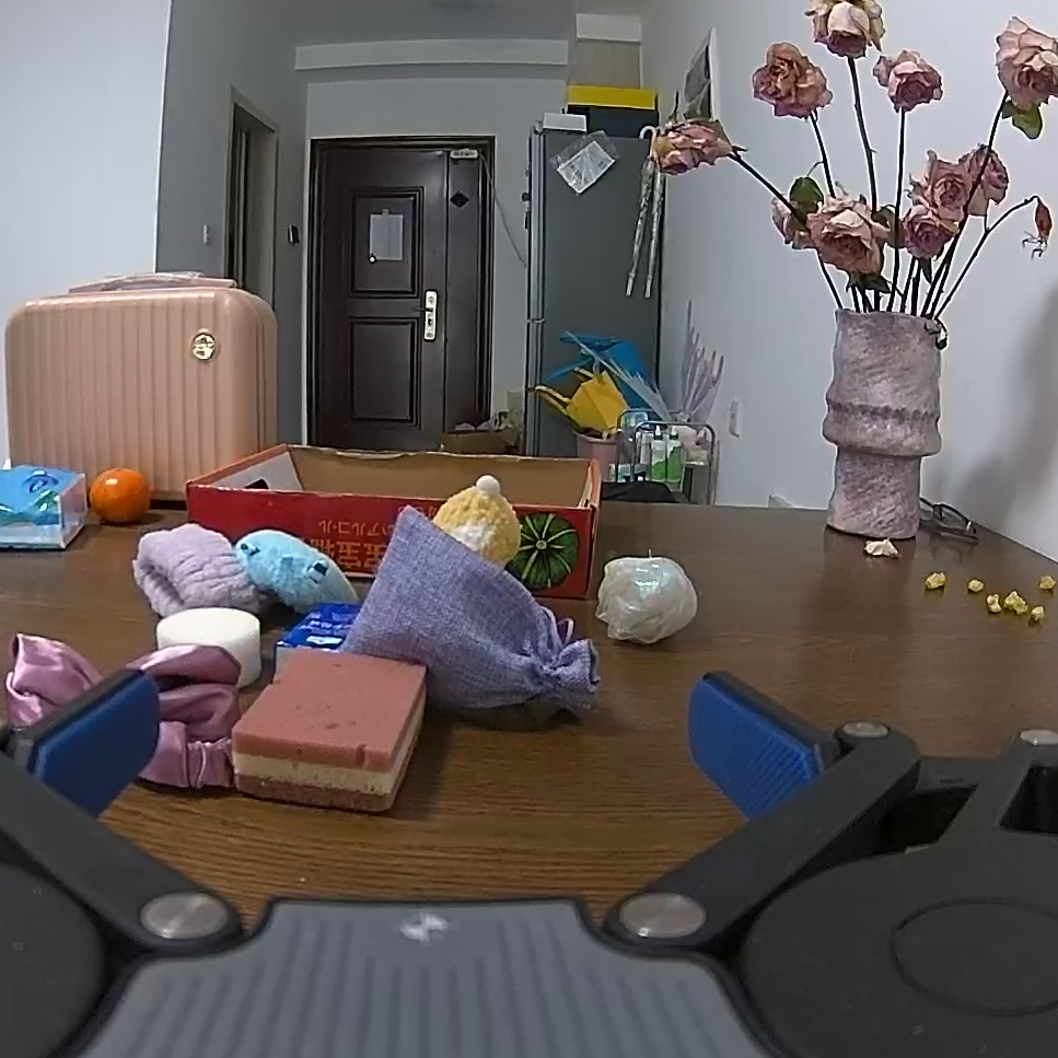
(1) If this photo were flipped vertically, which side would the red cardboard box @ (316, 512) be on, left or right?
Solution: left
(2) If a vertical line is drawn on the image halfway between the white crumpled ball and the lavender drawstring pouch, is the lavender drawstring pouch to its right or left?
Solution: left
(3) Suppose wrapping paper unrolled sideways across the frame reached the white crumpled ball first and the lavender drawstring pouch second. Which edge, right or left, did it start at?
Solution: right
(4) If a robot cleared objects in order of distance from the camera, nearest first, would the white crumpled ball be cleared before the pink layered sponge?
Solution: no
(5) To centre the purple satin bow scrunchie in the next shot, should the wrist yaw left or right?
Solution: left
